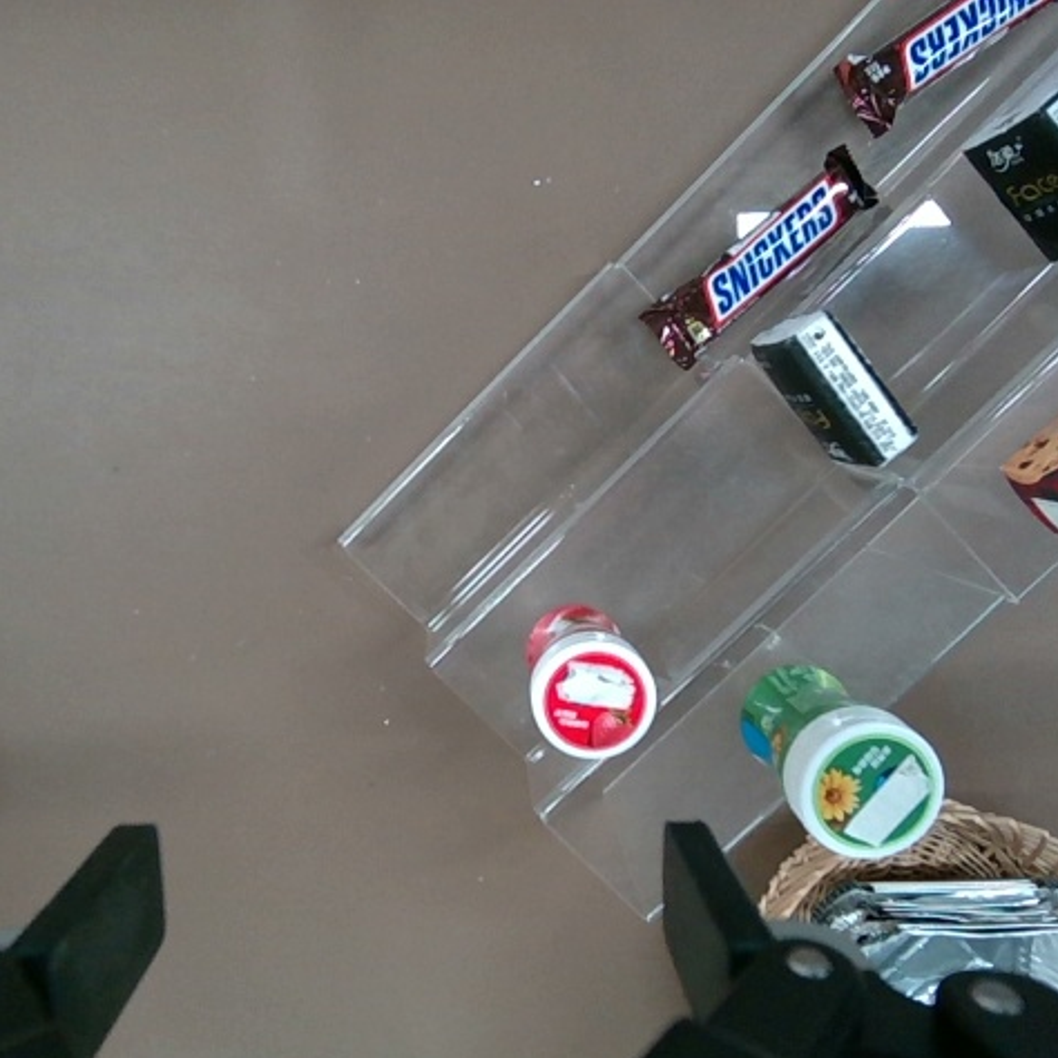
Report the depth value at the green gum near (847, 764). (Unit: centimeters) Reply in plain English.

Measured from the camera, the green gum near (847, 764) is 31.5 cm away.

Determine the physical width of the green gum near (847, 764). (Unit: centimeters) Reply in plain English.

The green gum near (847, 764) is roughly 5.1 cm across.

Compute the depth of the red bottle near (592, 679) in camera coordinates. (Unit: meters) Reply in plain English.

From where the picture was taken, the red bottle near (592, 679) is about 0.375 m away.

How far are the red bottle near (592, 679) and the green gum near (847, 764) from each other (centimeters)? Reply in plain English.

The distance from the red bottle near (592, 679) to the green gum near (847, 764) is 10.7 cm.

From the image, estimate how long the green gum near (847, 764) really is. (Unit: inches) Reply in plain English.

The length of the green gum near (847, 764) is about 3.5 in.

